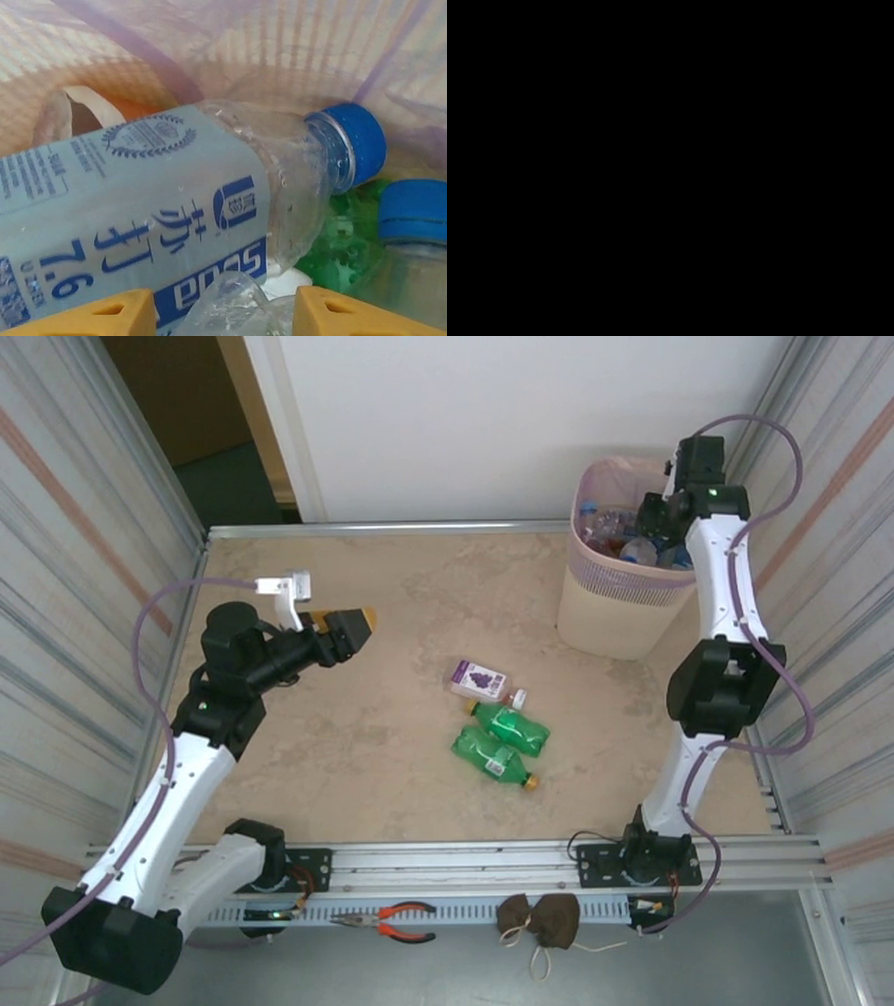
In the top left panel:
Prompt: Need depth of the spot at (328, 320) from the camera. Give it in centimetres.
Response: Approx. 7.5 centimetres

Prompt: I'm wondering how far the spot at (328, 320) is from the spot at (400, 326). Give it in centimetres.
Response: Approx. 1.2 centimetres

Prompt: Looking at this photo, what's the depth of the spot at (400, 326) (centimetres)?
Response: Approx. 7.3 centimetres

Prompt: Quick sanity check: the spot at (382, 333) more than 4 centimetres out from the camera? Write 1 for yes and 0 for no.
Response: 1

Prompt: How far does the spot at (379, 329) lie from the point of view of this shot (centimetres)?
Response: Approx. 7.3 centimetres

